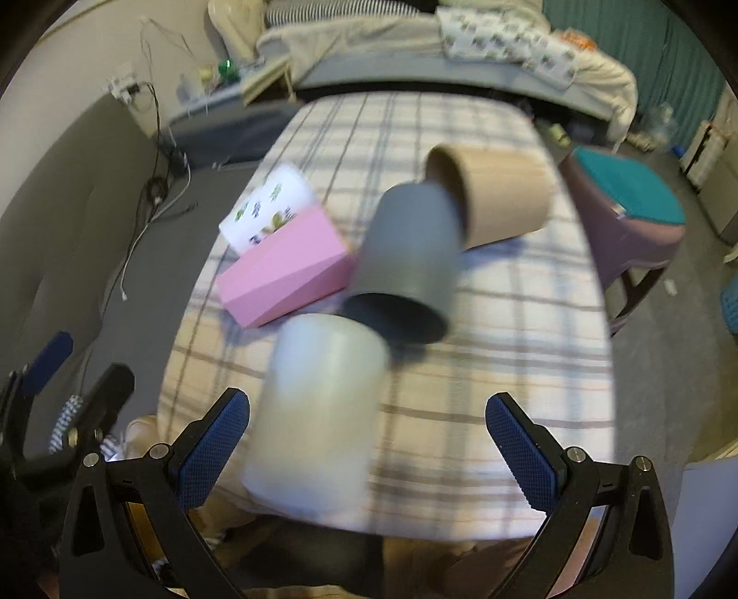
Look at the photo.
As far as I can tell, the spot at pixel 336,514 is 15.5 cm from the camera.
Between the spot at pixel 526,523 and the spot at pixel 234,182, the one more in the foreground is the spot at pixel 526,523.
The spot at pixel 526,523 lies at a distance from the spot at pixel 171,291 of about 68.5 cm.
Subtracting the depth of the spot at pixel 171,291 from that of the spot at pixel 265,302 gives -32.3 cm.
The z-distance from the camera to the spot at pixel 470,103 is 36.6 cm.
